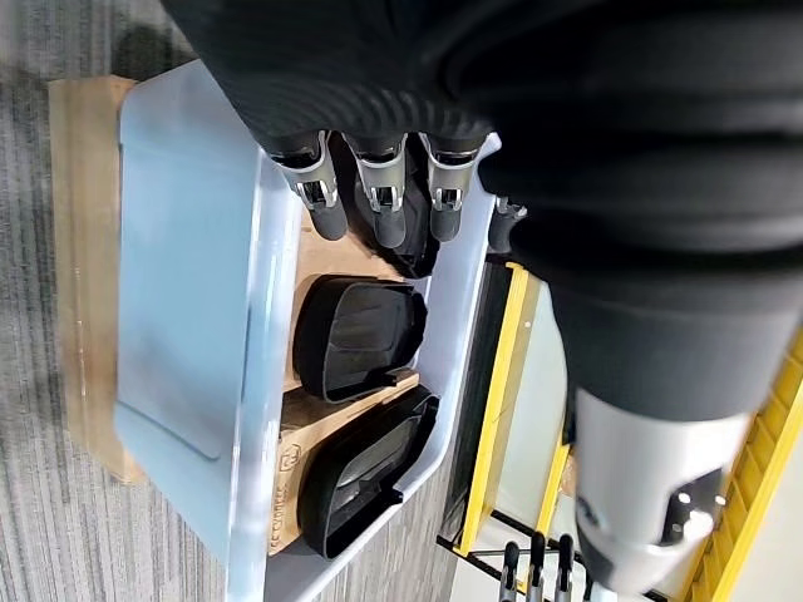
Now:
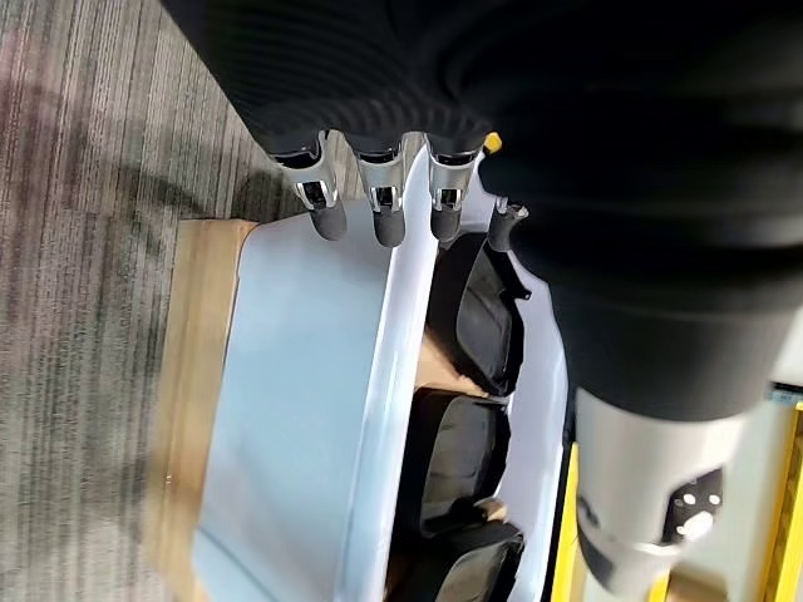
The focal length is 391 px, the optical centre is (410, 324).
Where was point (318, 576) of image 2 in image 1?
[227, 422]
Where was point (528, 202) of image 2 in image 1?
on the gripper
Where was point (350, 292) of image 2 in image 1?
[237, 157]
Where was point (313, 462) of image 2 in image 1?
[215, 328]
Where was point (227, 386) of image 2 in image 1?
[128, 268]
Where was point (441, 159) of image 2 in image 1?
on the gripper
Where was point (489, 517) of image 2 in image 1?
[399, 382]
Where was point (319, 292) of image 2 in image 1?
[207, 160]
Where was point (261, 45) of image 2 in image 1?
on the gripper
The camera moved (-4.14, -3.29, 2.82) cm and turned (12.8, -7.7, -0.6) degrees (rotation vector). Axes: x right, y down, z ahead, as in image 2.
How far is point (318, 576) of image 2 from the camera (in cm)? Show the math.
Same point in image 1: (227, 422)
Lens distortion: small
With the camera's turn undone = (227, 422) rotated by (-12.8, 7.7, 0.6) degrees = (274, 512)
Shift in y = 512 − 576 = -64 px
Pixels from centre = 512 − 324 = 188 px
Depth = (focal length × move down − pixels from centre × move ahead) / shift = (391 × (-3.29) − 188 × 2.82) / (-64) = (-1286.39 − 530.16) / (-64) = -1816.55 / (-64) = 28.4 cm
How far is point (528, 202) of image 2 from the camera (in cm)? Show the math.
Same point in image 1: it moves with the camera, so can't triangulate
Depth by eye ≈ 6.3 cm
